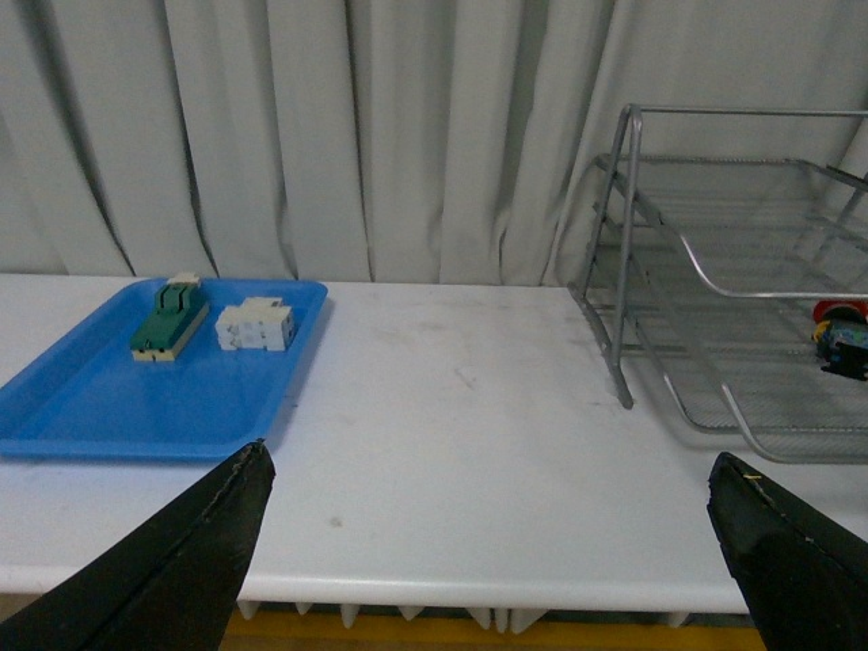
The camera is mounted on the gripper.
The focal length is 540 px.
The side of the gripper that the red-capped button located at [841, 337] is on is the right.
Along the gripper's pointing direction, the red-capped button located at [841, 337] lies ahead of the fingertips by 28.7 cm.
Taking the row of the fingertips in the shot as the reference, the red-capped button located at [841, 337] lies above it.
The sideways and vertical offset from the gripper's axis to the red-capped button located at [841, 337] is 31.3 cm to the right and 14.4 cm down.
